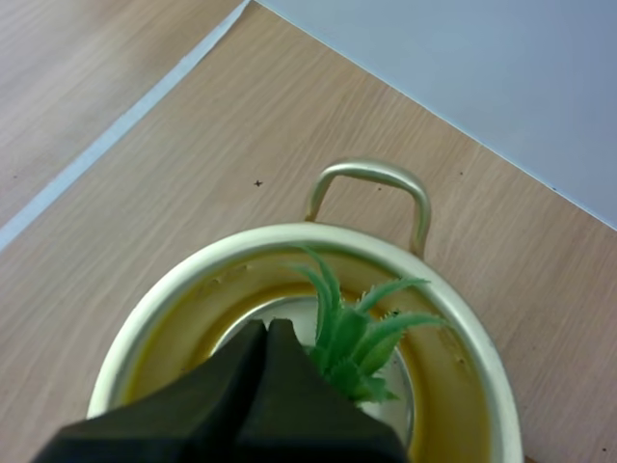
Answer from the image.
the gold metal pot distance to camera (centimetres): 16.4
